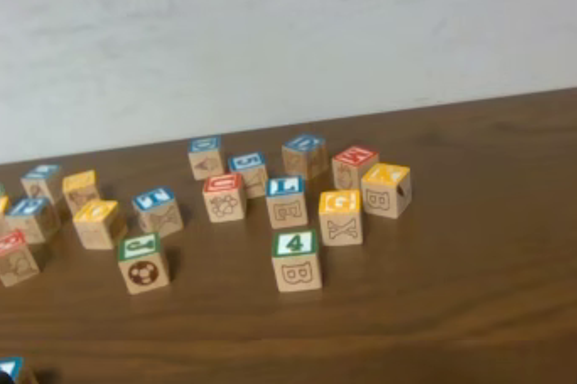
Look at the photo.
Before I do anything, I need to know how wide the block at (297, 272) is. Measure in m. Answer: Close to 0.029 m.
